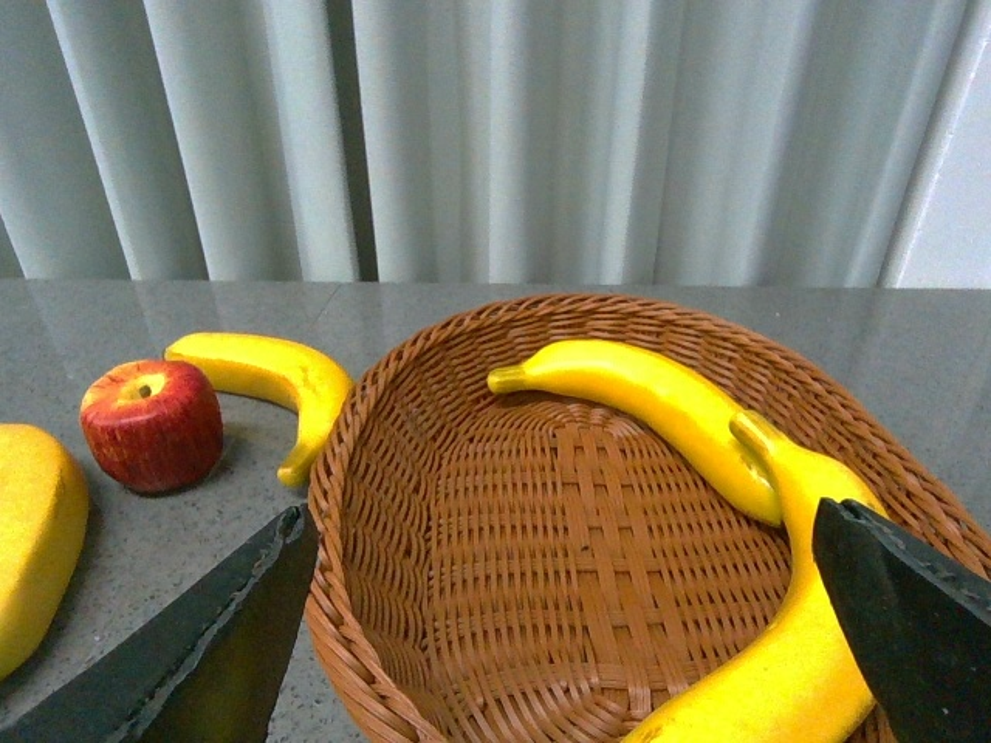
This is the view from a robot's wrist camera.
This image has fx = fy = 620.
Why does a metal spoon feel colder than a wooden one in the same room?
Metal conducts heat away from your hand faster than wood does.

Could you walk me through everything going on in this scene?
A brown woven basket with two yellow bananas inside sits on a speckled grey surface, with pale grey curtain folds behind it. To the left of the basket are another banana, a red apple and a rounded yellow object that is partly out of view. Two dark gripper fingers reach in from the lower left and right.

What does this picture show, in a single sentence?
It shows a gripper's view of a wicker basket holding bananas, with more fruit-like items beside it on a grey surface.

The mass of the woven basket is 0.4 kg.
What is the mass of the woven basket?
The woven basket has a mass of 0.4 kg.

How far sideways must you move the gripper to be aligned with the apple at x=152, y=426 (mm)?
187 left

